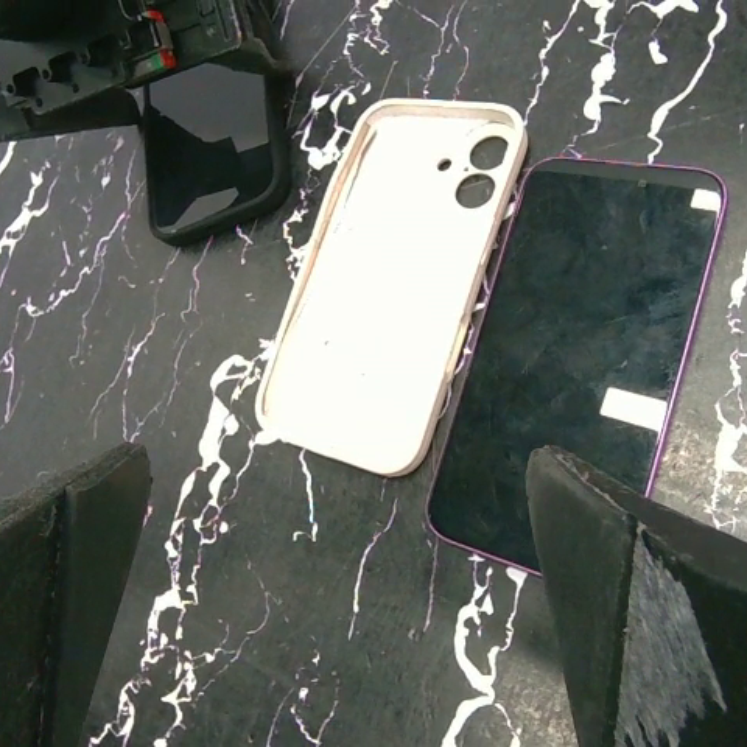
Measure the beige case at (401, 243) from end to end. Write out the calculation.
Real size ≈ 15.4 cm
Opposite edges: (331, 456), (449, 101)
Apparent size = sqrt((449 - 331)^2 + (456 - 101)^2) = 374 px
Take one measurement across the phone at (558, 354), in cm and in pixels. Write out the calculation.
Real size ≈ 7.0 cm
Opposite edges: (478, 333), (677, 387)
Apparent size = sqrt((677 - 478)^2 + (387 - 333)^2) = 206 px
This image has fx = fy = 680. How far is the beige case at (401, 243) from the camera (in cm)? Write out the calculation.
Distance from the camera = focal length * real size / apparent size = 680 * 15.4 / 374 = 28.0 cm
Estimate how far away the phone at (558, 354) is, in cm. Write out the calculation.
Distance from the camera = focal length * real size / apparent size = 680 * 7.0 / 206 = 23.1 cm
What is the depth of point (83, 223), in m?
0.364
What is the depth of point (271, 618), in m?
0.264
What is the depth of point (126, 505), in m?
0.136
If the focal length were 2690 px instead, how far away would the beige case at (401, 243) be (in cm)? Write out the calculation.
Distance from the camera = focal length * real size / apparent size = 2690 * 15.4 / 374 = 110.8 cm
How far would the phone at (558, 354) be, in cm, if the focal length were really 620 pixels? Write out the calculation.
Distance from the camera = focal length * real size / apparent size = 620 * 7.0 / 206 = 21.1 cm
